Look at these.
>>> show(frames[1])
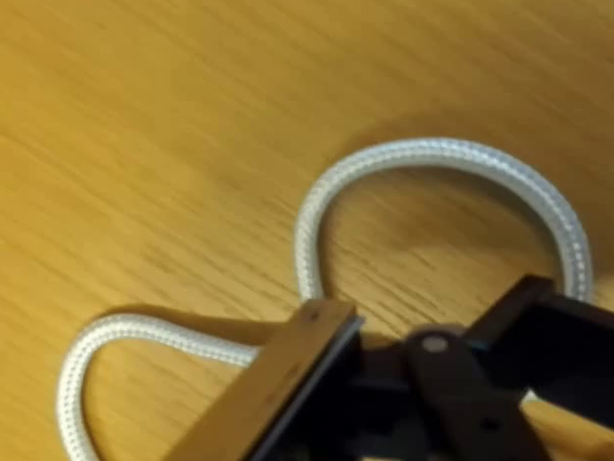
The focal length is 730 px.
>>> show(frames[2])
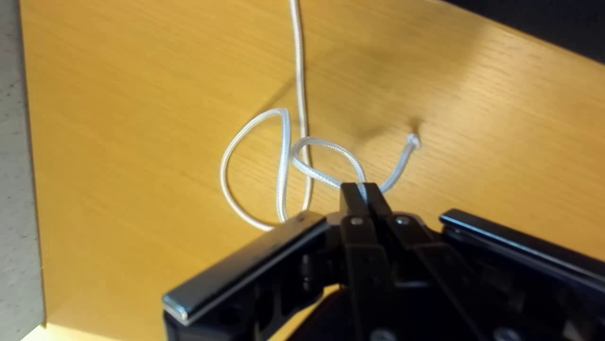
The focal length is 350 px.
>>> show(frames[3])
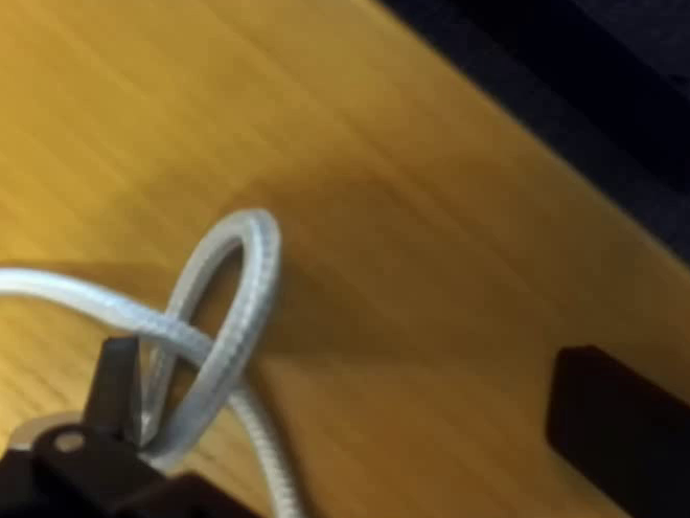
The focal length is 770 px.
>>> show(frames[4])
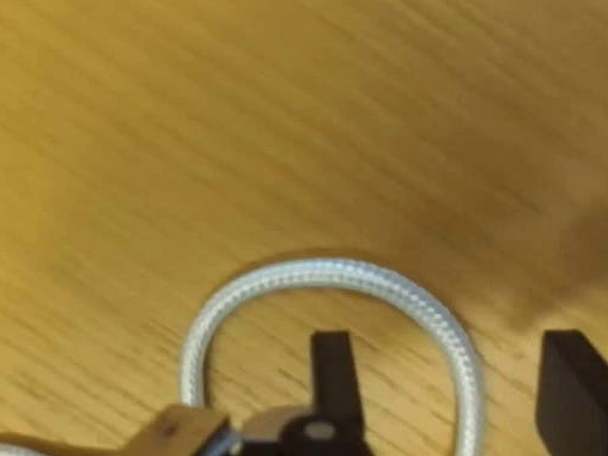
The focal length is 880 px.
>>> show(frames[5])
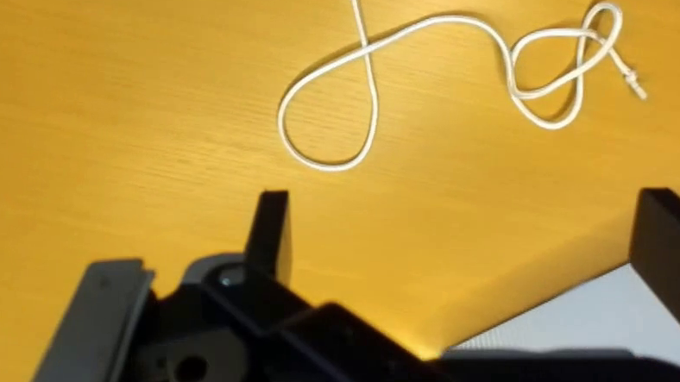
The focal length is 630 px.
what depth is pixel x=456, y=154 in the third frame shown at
around 16.1 cm
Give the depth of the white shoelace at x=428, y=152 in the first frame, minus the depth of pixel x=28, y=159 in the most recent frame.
-43.8 cm
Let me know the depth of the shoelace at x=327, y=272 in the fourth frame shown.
around 19.8 cm
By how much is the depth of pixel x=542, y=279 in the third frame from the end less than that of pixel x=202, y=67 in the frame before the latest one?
3.2 cm
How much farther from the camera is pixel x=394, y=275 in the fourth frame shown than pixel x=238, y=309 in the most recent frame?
9.1 cm
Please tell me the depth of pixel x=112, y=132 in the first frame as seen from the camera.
around 19.1 cm
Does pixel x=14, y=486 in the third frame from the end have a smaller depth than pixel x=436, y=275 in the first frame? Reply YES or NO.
YES
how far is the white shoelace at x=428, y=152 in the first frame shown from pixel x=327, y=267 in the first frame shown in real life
around 4.0 cm
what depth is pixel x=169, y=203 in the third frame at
around 16.2 cm
